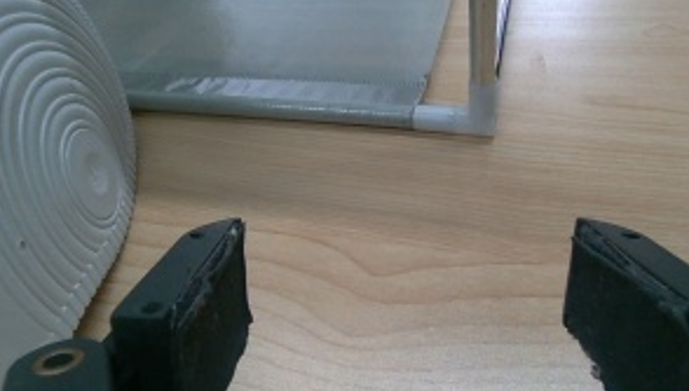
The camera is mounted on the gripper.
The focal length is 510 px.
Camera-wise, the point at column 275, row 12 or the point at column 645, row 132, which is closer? The point at column 645, row 132.
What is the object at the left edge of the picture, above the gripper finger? It is a pale grey round object with raised concentric rings and a ridged edge.
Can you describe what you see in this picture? Two black gripper fingers are open above a light wood-grain surface, with a pale round ringed object on the left and part of a grey sheet on a tube-like frame at the top.
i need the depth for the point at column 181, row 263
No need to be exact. 8 cm.
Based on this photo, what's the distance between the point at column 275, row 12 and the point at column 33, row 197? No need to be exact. 20 cm.
